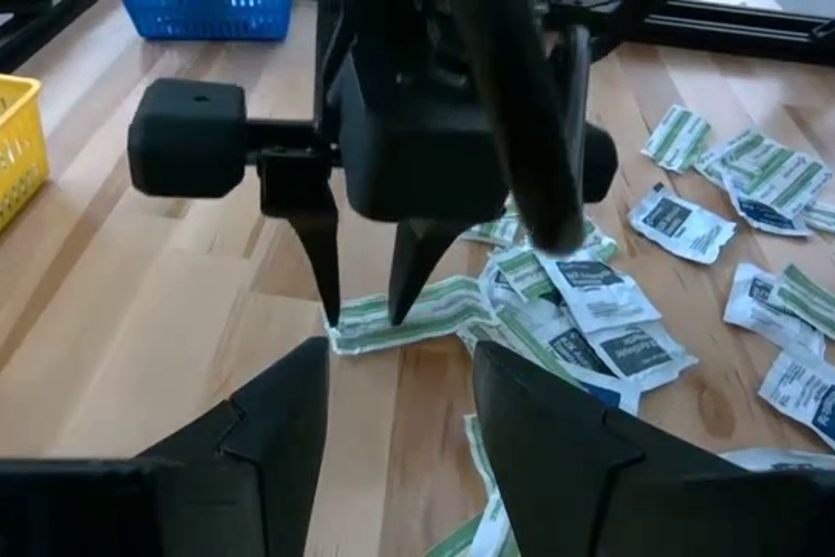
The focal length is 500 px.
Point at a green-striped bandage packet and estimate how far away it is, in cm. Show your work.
Location: (674, 146)
Edges: (659, 125), (698, 154)
Span in the image = √((698 − 659)² + (154 − 125)²) = 49 px
True span ≈ 3.7 cm
Depth = focal length × true span ÷ span in the image = 500 × 3.7 ÷ 49 = 37.8 cm
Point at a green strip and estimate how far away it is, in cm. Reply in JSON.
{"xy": [801, 183], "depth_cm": 35.6}
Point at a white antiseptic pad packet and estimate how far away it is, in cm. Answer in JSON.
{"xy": [691, 232], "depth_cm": 31.4}
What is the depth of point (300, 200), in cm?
19.2
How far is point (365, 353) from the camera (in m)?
0.25
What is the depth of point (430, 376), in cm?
24.0
